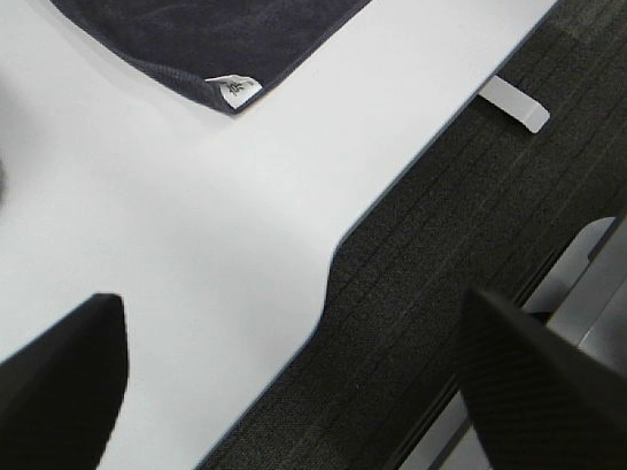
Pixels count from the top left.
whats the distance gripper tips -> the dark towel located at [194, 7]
approximately 34.6 centimetres
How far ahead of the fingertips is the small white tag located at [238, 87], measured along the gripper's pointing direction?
approximately 28.3 centimetres
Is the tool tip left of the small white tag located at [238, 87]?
no
